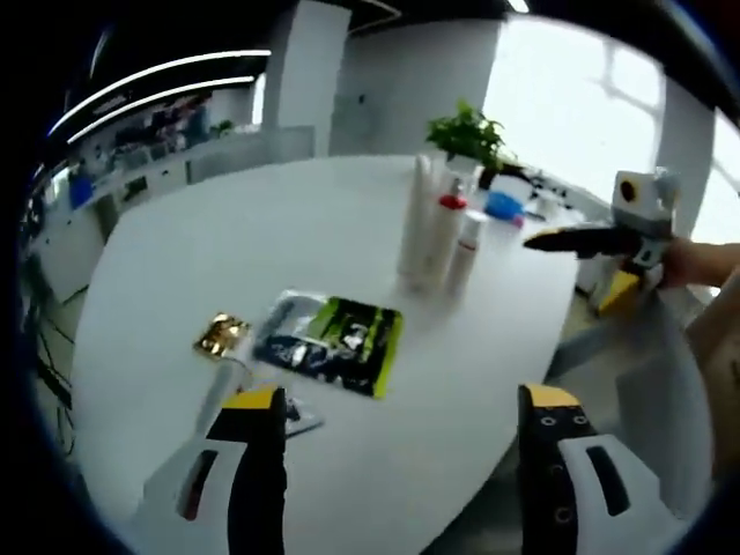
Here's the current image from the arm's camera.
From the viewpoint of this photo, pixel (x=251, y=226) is 17.3 inches away.
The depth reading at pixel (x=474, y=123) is 33.3 inches.
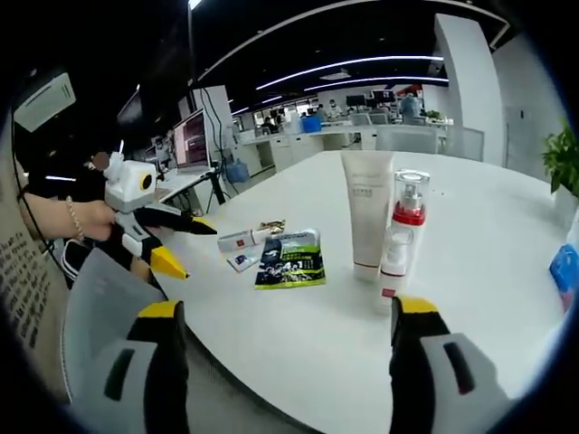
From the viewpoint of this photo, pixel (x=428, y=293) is 8.0 inches away.
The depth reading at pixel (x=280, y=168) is 127.0 inches.
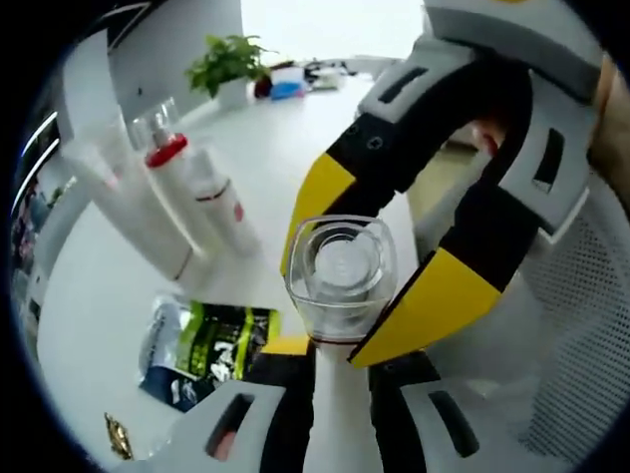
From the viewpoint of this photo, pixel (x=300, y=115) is 19.7 inches away.
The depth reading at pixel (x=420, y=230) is 8.0 inches.
